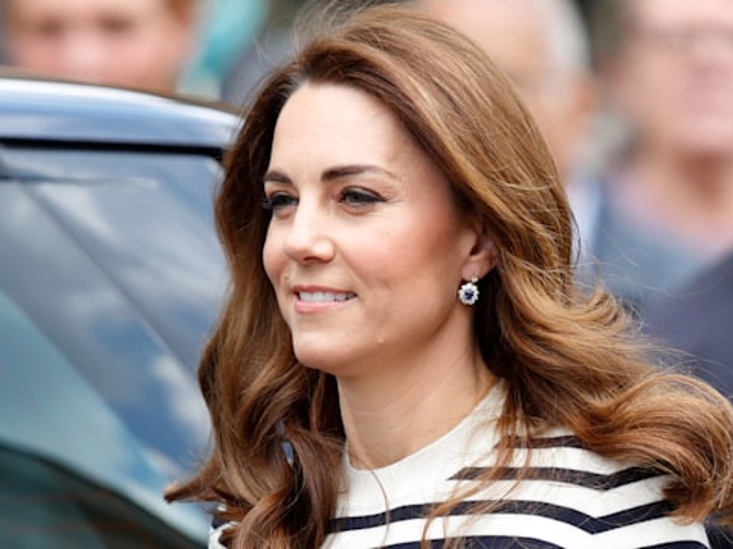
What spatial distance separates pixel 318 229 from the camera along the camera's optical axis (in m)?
5.04

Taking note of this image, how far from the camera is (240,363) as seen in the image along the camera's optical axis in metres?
5.67

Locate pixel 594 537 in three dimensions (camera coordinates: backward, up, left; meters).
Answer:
(-4.94, -0.32, -0.28)

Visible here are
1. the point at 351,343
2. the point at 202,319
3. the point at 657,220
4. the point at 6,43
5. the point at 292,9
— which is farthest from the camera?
the point at 292,9

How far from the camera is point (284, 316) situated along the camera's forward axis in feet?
17.2

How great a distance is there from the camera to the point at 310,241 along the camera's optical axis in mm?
5028

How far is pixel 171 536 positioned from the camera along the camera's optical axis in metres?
5.65

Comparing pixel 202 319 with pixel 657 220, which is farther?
pixel 657 220

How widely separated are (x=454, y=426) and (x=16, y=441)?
2.09 ft

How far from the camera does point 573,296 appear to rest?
5528mm

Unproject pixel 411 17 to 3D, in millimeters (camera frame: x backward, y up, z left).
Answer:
(-5379, 342, -60)

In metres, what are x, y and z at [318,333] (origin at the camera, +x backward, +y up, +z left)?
(-5.07, -0.07, 0.06)

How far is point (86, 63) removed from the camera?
10282 millimetres

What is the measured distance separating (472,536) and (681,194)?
8.31 meters

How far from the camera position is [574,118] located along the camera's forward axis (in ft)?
41.5

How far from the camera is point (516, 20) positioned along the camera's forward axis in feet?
38.7

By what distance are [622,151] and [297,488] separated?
26.4 feet

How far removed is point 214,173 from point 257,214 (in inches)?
27.8

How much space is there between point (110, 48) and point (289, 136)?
17.0 ft

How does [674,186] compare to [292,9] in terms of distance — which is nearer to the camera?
[674,186]

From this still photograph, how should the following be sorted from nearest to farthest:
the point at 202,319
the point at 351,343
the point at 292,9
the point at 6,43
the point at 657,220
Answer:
1. the point at 351,343
2. the point at 202,319
3. the point at 6,43
4. the point at 657,220
5. the point at 292,9

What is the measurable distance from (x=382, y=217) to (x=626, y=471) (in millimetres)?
452
